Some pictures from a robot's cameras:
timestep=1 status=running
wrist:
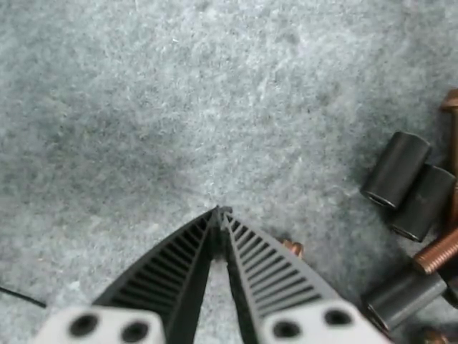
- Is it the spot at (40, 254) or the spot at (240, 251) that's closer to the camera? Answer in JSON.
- {"estimate": "spot at (240, 251)"}
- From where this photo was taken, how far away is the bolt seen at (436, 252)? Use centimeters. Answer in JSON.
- {"estimate_cm": 14.9}
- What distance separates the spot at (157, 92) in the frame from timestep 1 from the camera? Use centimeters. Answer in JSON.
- {"estimate_cm": 17.1}
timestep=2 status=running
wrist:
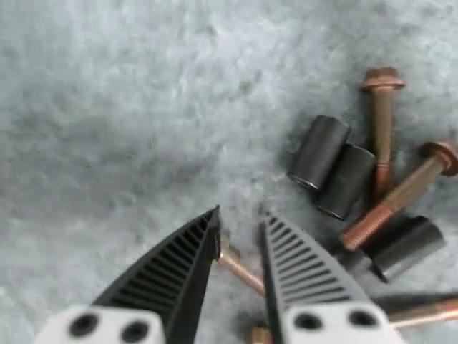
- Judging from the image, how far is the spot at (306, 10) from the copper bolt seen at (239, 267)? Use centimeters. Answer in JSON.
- {"estimate_cm": 14.1}
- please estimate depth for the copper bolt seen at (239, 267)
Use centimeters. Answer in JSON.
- {"estimate_cm": 16.4}
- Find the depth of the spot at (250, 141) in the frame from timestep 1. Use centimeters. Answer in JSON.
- {"estimate_cm": 16.9}
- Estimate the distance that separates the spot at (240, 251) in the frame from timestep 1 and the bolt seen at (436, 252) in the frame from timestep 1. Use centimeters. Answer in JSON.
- {"estimate_cm": 10.3}
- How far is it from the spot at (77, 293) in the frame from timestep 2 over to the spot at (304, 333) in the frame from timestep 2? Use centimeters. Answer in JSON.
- {"estimate_cm": 13.3}
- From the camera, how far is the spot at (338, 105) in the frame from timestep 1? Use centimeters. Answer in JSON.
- {"estimate_cm": 17.0}
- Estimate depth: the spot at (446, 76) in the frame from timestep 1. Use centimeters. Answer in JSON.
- {"estimate_cm": 17.1}
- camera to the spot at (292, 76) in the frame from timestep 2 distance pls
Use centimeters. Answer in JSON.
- {"estimate_cm": 17.3}
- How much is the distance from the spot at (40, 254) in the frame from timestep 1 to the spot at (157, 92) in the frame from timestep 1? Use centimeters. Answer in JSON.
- {"estimate_cm": 10.3}
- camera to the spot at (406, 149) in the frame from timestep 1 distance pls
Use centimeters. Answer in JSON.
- {"estimate_cm": 15.4}
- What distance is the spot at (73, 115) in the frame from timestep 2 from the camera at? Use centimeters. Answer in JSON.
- {"estimate_cm": 16.8}
